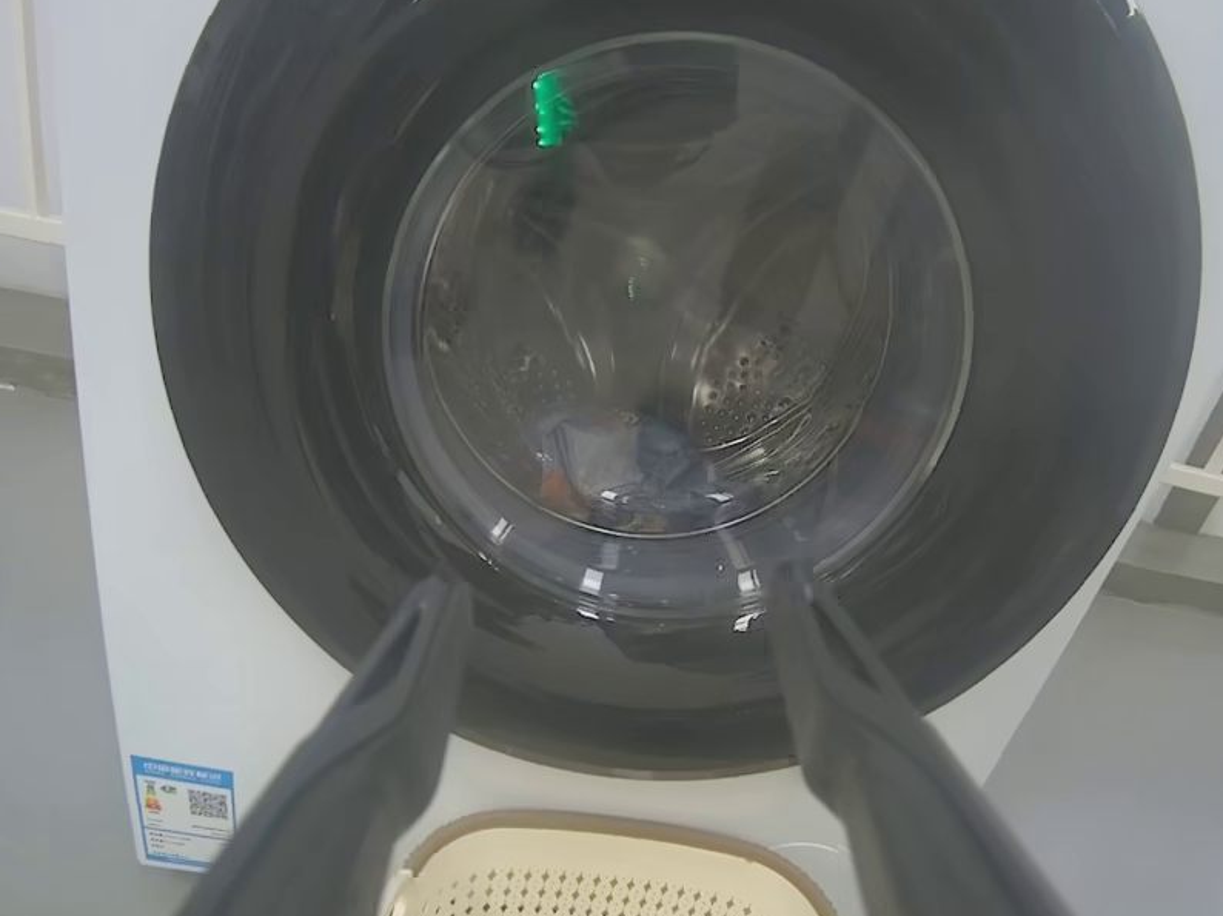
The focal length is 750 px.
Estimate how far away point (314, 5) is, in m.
0.279
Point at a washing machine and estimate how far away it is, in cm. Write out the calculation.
Location: (672, 253)
Opposite edges: (82, 417), (1200, 417)
Span in the image = 1200 − 82 = 1118 px
Real span ≈ 58.9 cm
Depth = focal length × real span ÷ span in the image = 750 × 58.9 ÷ 1118 = 39.5 cm
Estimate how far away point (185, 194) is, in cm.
30.2
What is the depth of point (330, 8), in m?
0.280
